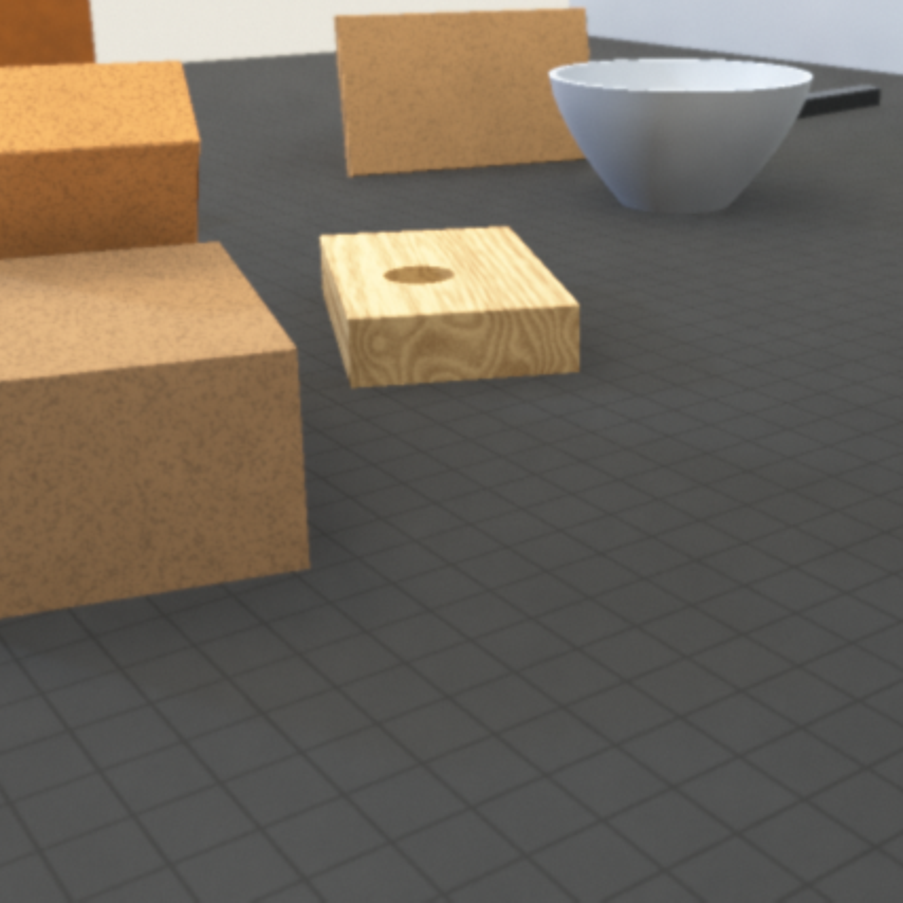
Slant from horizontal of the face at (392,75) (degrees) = 78
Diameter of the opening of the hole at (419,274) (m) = 0.022
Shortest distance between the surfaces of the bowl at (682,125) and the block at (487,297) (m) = 0.105
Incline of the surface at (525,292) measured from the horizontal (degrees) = 0
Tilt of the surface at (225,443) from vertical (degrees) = 0
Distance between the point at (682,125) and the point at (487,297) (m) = 0.193
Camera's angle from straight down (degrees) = 68
